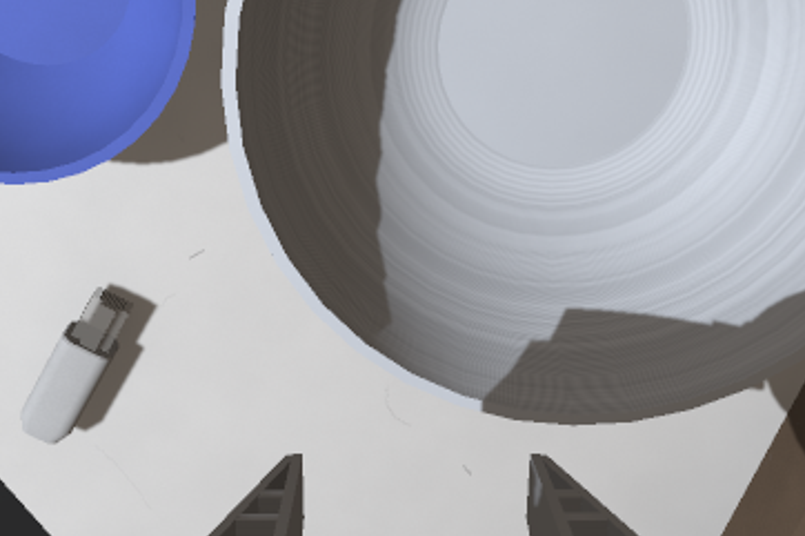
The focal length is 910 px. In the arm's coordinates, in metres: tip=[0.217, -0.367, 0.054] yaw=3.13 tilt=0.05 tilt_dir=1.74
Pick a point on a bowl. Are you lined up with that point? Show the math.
Bowl: at (614, 41)
Where the gripper would land: (400, 266)
Offset right in the picture ≈ 0.057 m
Offset up in the picture ≈ 0.054 m
Picture right, in the arm's axes = (cos(yaw), sin(yaw)) = (cos(3.13), sin(3.13)) = (-1.000, 0.012)
Picture up, in the arm's axes = (-sin(yaw), cos(yaw)) = (-0.012, -1.000)
Move = offset right * picture right + offset up * picture up = 0.057 * (-1.000, 0.012) + 0.054 * (-0.012, -1.000) = (-0.058, -0.053) m
Goal = tip + move = (0.217, -0.367) + (-0.058, -0.053) = (0.159, -0.420) m
Distance to move = sqrt((-0.058)^2 + (-0.053)^2) = 0.079 m
Lined up (within 0.02 m)? 0.079 >= 0.02, so no
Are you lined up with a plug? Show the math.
Plug: at (74, 368)
Where the gripper would land: (400, 266)
Offset right in the picture ≈ -0.095 m
Offset up in the picture ≈ -0.039 m
Picture right, in the arm's axes = (cos(yaw), sin(yaw)) = (cos(3.13), sin(3.13)) = (-1.000, 0.012)
Picture up, in the arm's axes = (-sin(yaw), cos(yaw)) = (-0.012, -1.000)
Move = offset right * picture right + offset up * picture up = -0.095 * (-1.000, 0.012) + (-0.039) * (-0.012, -1.000) = (0.095, 0.038) m
Goal = tip + move = (0.217, -0.367) + (0.095, 0.038) = (0.312, -0.329) m
Distance to move = sqrt(0.095^2 + 0.038^2) = 0.102 m
Lined up (within 0.02 m)? 0.102 >= 0.02, so no
